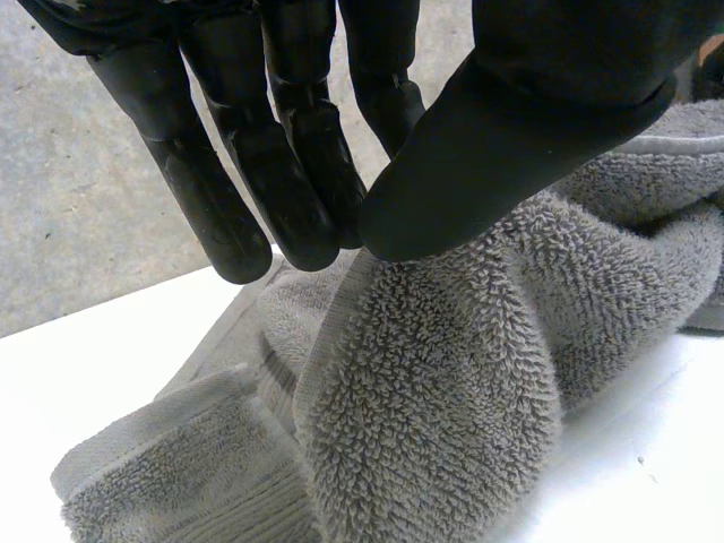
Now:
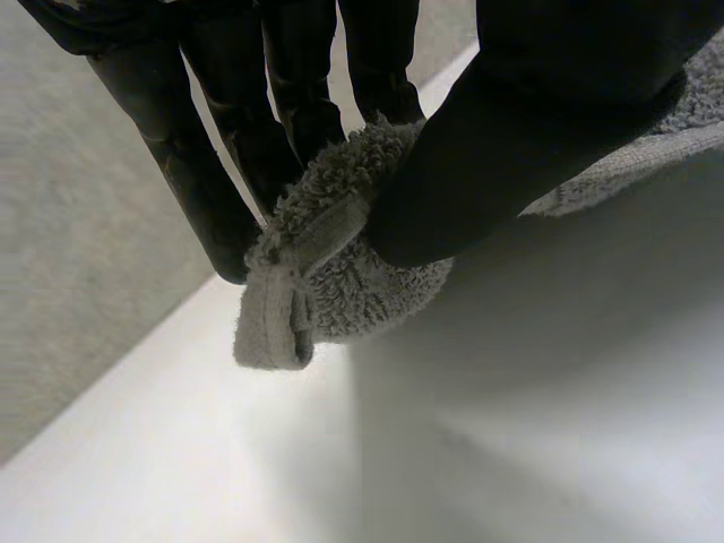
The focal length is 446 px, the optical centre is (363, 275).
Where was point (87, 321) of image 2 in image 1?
[23, 274]
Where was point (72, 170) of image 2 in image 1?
[76, 126]
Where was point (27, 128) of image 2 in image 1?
[50, 72]
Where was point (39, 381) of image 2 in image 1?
out of view
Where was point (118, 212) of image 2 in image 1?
[104, 181]
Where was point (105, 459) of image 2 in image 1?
out of view
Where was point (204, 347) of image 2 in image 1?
[111, 350]
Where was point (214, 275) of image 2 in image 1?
[173, 278]
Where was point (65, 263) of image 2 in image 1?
[27, 209]
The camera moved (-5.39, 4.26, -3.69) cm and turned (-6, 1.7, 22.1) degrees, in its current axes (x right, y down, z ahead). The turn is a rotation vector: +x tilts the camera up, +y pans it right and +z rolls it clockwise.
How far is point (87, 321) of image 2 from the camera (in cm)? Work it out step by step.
Match in image 1: (23, 274)
Lens distortion: small
Corrected for the turn = (23, 274) rotated by (6, -1.7, -22.1) degrees = (22, 360)
Disparity in x = 22 - 87 = -65 px
Pixels from centre = 22 - 363 = -341 px
Depth = (focal length · move right - pixels from centre · move ahead) / disparity = (446 · (-5.39) - (-341) · (-3.69)) / (-65) = (-2403.94 - 1258.29) / (-65) = -3662.23 / (-65) = 56.3 cm
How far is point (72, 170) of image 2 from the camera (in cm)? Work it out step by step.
Match in image 1: (76, 126)
Lens distortion: small
Corrected for the turn = (76, 126) rotated by (6, -1.7, -22.1) degrees = (3, 199)
Disparity in x = 3 - 72 = -69 px
Pixels from centre = 3 - 363 = -360 px
Depth = (focal length · move right - pixels from centre · move ahead) / disparity = (446 · (-5.39) - (-360) · (-3.69)) / (-69) = (-2403.94 - 1328.4) / (-69) = -3732.34 / (-69) = 54.1 cm
